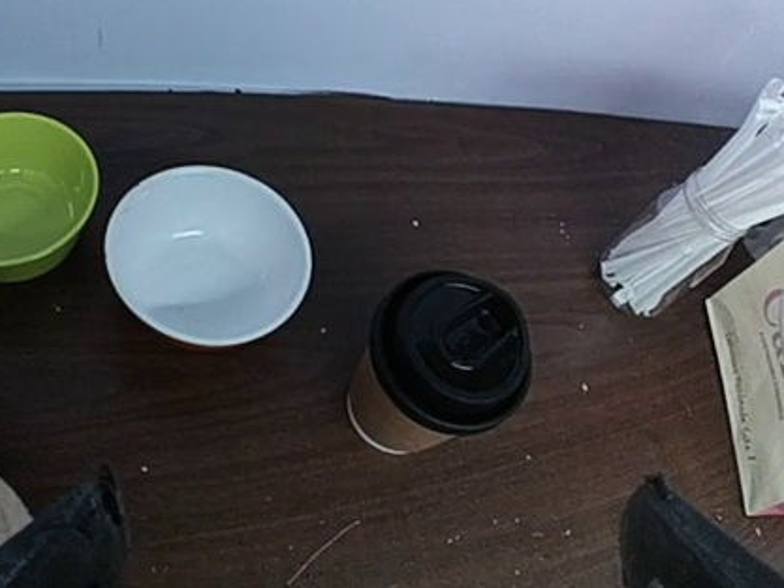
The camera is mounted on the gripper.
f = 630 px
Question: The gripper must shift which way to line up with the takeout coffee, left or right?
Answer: Right.

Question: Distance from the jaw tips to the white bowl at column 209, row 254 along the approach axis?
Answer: 265mm.

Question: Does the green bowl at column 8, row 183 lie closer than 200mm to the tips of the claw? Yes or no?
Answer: No.

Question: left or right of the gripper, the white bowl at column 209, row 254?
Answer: Left.

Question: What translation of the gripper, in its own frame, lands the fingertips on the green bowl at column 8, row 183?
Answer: Left 237mm, down 55mm, forward 269mm.

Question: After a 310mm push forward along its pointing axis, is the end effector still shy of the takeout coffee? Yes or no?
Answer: No.

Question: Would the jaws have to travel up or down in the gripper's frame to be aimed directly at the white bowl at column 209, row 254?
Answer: Down.

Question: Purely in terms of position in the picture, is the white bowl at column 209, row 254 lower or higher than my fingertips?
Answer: Higher.

